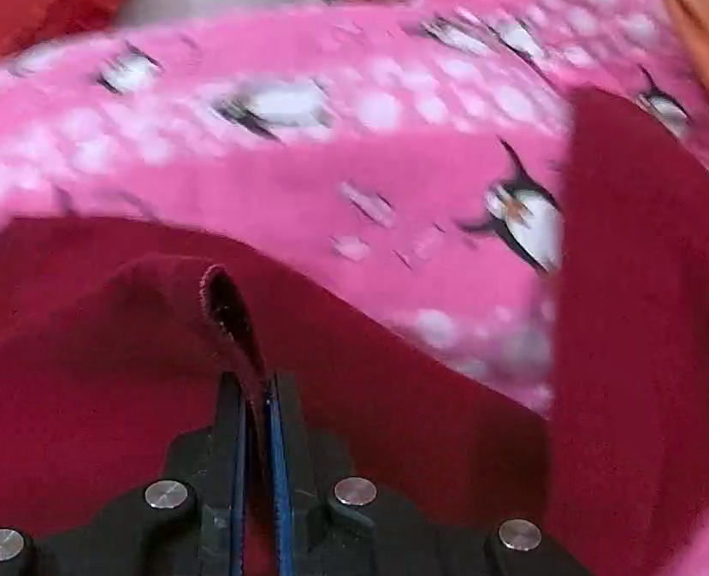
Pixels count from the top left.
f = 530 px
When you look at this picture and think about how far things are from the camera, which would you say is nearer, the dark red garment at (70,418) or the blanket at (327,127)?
dark red garment

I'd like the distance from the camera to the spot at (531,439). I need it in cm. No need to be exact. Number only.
17

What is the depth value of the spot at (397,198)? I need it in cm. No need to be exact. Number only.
20

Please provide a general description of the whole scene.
A black gripper with blue inner surfaces is pinching a fold of dark red fabric. Behind it lies a pink fabric printed with penguins and pale, rounded shapes. Small areas of orange and red material are visible near the upper corners.

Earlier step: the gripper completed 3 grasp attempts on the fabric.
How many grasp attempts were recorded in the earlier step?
The earlier step recorded 3 grasp attempts.

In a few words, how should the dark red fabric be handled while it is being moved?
Hold firmly and lift gently.

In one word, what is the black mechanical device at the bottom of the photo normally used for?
Gripping

